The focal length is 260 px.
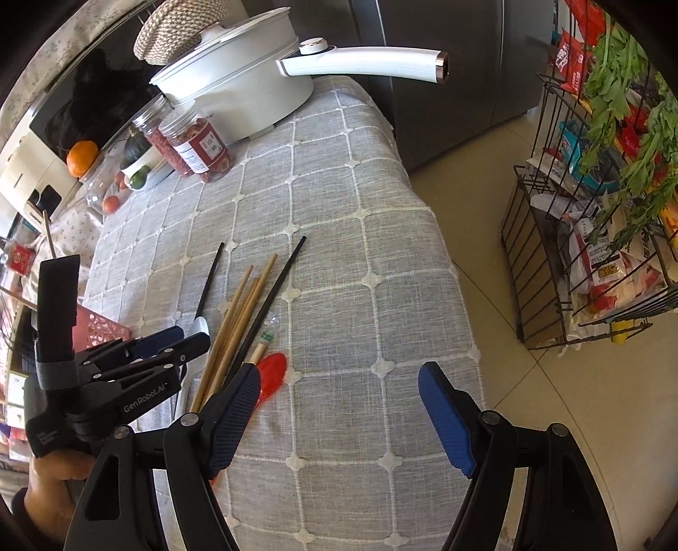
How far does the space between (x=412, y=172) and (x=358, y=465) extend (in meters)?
0.66

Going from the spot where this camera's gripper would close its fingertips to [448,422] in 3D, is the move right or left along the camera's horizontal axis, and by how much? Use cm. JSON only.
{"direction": "right", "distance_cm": 3.6}

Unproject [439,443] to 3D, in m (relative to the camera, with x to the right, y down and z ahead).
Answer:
(0.068, 0.100, 0.151)

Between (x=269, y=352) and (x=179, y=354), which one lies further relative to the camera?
(x=269, y=352)

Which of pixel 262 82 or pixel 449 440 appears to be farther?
pixel 262 82

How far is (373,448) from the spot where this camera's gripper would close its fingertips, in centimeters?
8.0

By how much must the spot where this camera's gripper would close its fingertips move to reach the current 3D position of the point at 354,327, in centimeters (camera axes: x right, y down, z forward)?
(0.9, -1.4, 6.9)

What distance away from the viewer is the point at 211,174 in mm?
299

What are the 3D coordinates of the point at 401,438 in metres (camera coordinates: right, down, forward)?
(0.042, 0.098, 0.159)

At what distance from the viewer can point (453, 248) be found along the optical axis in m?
0.53

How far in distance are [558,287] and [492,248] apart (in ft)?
0.89

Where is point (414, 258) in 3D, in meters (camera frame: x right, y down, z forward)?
(0.060, -0.033, 0.206)

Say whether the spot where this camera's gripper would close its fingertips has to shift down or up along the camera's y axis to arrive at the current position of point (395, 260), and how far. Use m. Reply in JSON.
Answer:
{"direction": "up", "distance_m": 0.067}

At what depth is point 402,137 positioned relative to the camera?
18.49 inches

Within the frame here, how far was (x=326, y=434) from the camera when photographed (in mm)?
174

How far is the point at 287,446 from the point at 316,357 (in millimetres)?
76

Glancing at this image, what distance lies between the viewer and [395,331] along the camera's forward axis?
189mm

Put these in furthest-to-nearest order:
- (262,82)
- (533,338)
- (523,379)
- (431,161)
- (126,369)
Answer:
(431,161) → (523,379) → (533,338) → (262,82) → (126,369)

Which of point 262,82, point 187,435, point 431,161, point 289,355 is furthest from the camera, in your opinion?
point 431,161

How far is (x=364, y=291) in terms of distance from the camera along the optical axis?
20.7 centimetres

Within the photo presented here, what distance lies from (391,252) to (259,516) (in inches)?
9.97

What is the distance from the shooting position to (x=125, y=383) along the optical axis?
109 mm

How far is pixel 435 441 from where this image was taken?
15.3 cm

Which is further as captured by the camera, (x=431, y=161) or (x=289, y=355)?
(x=431, y=161)

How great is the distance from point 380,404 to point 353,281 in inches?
3.88

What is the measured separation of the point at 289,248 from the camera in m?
0.24

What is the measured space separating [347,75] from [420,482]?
1.934 feet
